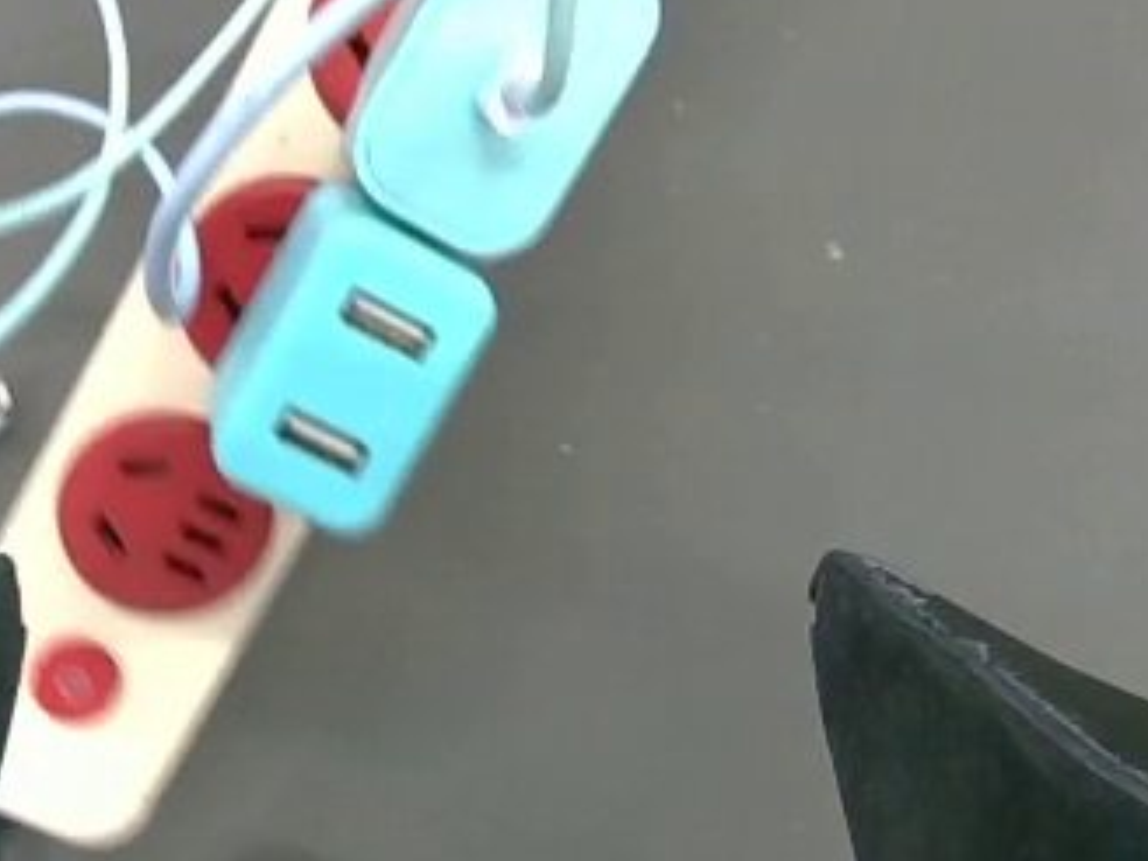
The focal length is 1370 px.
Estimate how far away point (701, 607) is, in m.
0.267
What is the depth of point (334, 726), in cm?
28.1
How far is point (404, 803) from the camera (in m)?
0.274
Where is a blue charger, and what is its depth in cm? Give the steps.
Position in the image: (358, 344)
Edges: (269, 500), (414, 240)
Size in the image = √((414 - 269)² + (500 - 240)²) = 298 px
Real size ≈ 3.9 cm
Depth = focal length · real size / size in the image = 1370 · 3.9 / 298 = 17.9 cm
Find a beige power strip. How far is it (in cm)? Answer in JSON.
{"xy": [124, 680], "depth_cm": 24.0}
